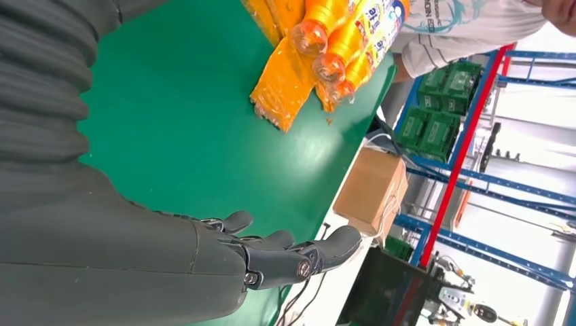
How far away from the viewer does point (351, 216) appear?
29.89 inches

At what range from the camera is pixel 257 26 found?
404 mm

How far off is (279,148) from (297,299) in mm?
433

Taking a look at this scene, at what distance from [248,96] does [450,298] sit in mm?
3638

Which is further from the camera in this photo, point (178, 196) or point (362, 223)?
point (362, 223)

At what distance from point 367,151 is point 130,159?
0.623 meters

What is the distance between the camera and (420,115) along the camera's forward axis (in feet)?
7.798

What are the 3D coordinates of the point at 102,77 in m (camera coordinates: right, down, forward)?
(-0.178, -0.085, 0.279)

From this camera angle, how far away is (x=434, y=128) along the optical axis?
7.493 ft

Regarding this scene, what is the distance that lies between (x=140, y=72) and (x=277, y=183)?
310mm

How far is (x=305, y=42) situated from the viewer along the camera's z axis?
0.435 m

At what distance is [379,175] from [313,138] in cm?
26.5

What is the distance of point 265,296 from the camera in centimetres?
63.6

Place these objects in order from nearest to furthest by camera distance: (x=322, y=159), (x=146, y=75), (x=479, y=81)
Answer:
(x=146, y=75), (x=322, y=159), (x=479, y=81)

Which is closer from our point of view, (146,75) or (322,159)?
(146,75)

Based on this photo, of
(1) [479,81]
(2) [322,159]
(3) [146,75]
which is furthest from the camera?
(1) [479,81]

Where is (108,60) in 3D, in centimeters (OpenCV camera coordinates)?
(-17.2, -10.1, 27.8)

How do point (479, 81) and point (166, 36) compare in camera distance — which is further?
point (479, 81)

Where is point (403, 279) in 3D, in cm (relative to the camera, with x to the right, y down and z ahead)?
(68.6, 67.0, 172.0)

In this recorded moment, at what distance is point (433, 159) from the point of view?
2.258 meters

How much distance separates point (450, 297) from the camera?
10.386 feet

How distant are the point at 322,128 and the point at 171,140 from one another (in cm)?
34.3

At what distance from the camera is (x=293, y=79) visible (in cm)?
48.2
